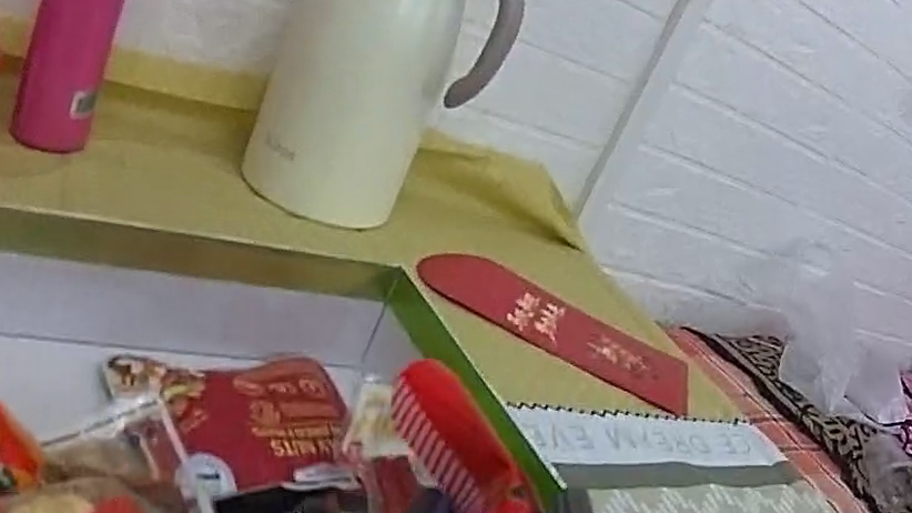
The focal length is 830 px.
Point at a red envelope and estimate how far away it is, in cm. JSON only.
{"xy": [560, 330], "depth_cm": 64.0}
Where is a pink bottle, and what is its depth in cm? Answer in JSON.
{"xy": [78, 13], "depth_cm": 47.9}
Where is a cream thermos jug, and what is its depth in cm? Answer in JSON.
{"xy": [383, 69], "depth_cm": 58.3}
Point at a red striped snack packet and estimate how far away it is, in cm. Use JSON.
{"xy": [455, 435], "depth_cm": 16.2}
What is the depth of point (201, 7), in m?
0.602
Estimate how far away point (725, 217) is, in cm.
101.6
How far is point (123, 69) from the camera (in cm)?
58.6
